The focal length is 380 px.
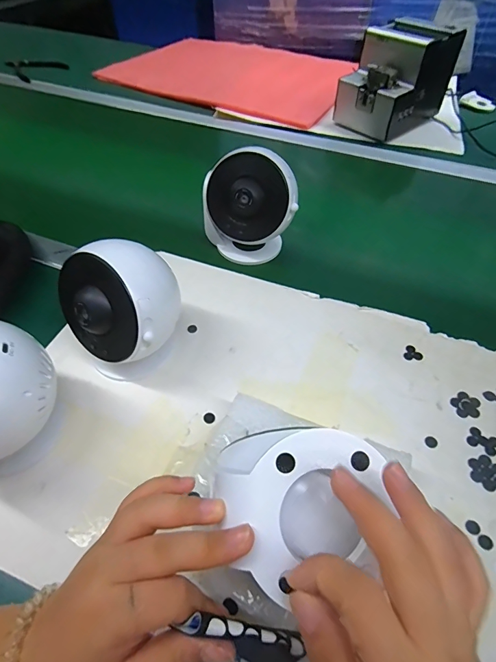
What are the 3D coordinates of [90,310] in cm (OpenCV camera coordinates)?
(-13.1, -1.7, 31.7)

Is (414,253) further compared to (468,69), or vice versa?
(414,253)

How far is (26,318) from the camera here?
0.410 metres

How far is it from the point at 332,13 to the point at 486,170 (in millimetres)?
604

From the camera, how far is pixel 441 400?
0.364m

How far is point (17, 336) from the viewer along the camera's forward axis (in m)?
0.283

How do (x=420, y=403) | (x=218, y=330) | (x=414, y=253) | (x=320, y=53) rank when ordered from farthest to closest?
(x=414, y=253) > (x=320, y=53) > (x=218, y=330) > (x=420, y=403)

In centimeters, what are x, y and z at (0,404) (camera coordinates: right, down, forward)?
(-16.8, 5.0, 25.8)

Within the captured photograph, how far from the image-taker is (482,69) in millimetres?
890

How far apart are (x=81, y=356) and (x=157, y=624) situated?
280 mm

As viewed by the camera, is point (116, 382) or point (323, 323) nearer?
point (116, 382)

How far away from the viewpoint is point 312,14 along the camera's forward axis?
93.7 centimetres

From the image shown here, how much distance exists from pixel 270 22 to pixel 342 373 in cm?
102.1

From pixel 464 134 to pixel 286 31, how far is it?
1.888 feet

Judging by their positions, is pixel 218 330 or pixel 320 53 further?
pixel 320 53

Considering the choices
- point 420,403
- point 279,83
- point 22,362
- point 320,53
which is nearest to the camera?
point 22,362

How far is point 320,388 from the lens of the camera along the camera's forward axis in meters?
0.371

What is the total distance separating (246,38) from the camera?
1.021m

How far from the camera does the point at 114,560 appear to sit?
0.184 m

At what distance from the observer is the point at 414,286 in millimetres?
1248

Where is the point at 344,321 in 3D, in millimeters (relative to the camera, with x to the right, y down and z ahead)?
(107, -11, 424)

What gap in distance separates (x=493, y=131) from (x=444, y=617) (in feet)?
2.996

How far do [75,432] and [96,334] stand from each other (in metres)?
0.090
